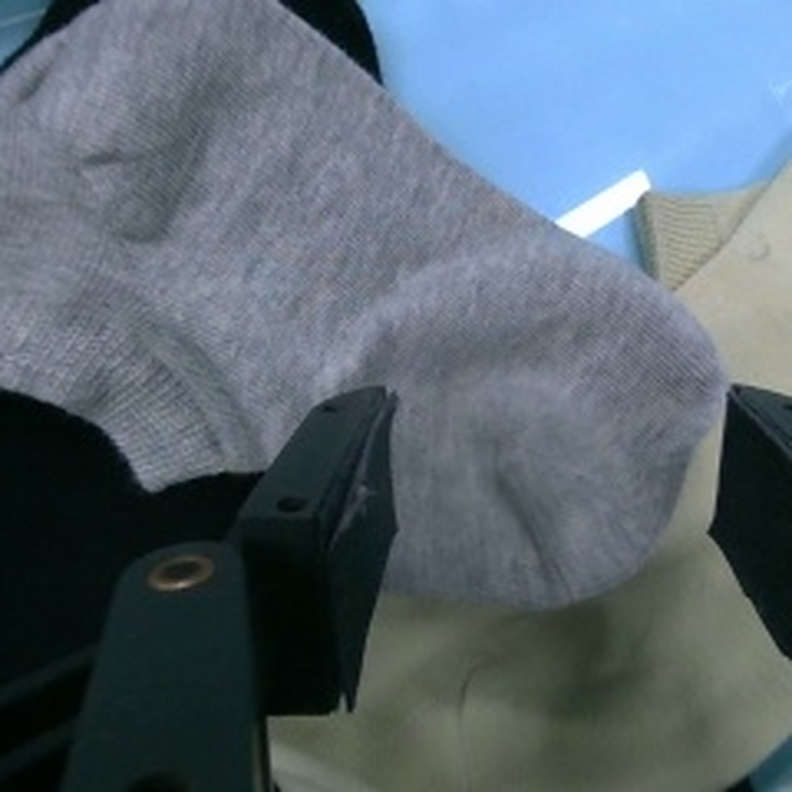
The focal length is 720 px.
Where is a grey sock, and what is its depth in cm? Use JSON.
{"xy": [189, 249], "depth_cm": 10.9}
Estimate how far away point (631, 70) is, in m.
0.156
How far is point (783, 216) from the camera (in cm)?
15.0
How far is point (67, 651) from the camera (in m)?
0.117
